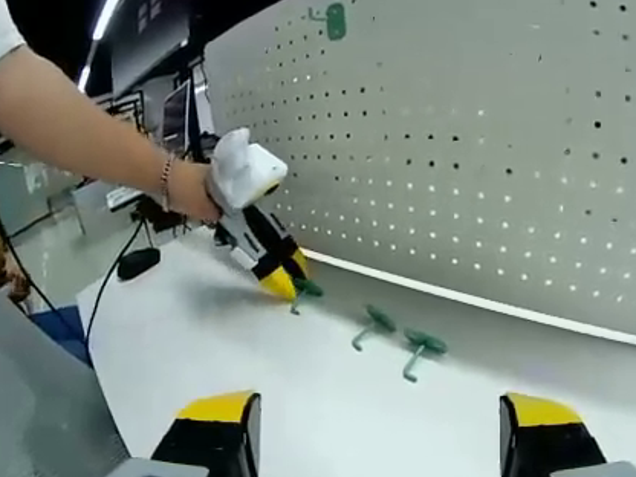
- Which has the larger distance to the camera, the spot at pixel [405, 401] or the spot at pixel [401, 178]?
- The spot at pixel [401, 178]
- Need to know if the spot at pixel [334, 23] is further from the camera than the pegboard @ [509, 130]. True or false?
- True
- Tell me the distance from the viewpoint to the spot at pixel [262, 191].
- Around 33.7 centimetres
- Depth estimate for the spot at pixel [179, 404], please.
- Around 26.3 centimetres
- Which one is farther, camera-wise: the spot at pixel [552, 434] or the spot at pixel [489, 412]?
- The spot at pixel [489, 412]
